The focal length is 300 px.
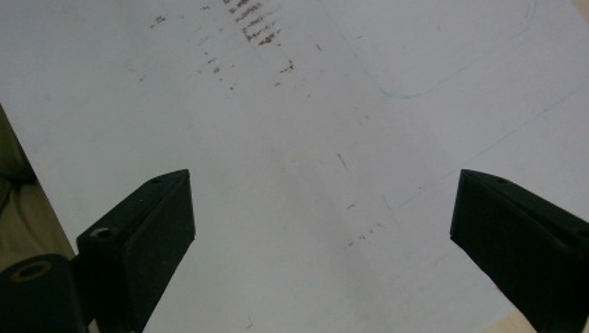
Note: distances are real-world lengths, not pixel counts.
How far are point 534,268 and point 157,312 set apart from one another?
0.265m

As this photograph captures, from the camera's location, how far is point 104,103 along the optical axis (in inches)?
10.66

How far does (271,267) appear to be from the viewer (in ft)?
0.825

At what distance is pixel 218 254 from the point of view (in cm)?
25.3

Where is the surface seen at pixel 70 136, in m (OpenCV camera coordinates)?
(-0.200, -0.026, 0.267)

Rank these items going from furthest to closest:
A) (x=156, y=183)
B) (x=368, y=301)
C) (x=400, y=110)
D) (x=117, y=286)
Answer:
1. (x=400, y=110)
2. (x=368, y=301)
3. (x=156, y=183)
4. (x=117, y=286)

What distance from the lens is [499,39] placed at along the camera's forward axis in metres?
0.276

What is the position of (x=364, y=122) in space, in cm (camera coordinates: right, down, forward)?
(6.2, -3.8, 26.6)

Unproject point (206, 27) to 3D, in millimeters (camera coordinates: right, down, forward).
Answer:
(-81, -129, 279)

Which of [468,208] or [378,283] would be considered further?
[378,283]

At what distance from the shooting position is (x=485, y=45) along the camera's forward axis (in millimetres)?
275

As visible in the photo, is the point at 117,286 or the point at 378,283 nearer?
the point at 117,286

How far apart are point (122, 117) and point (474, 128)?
1.026 feet

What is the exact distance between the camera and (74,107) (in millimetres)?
271

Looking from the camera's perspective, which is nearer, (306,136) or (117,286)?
(117,286)

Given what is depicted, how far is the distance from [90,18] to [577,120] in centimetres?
45.2

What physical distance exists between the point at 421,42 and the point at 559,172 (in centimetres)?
16.5

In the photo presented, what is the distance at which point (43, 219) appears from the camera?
370 millimetres

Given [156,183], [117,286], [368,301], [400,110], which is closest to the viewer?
[117,286]

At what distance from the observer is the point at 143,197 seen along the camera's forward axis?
7.7 centimetres

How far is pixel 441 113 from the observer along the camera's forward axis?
26.7 centimetres

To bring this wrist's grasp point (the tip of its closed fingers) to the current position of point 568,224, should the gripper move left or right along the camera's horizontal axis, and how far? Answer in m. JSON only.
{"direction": "right", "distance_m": 0.048}

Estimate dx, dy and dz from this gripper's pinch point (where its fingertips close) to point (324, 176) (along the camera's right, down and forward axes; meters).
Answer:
(0.017, 0.003, 0.148)

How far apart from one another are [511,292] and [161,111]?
27.2 centimetres

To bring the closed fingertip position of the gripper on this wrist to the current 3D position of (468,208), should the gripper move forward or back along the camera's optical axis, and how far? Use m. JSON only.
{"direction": "back", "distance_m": 0.026}

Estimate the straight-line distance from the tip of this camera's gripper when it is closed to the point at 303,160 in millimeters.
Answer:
151

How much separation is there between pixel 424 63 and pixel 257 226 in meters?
0.209
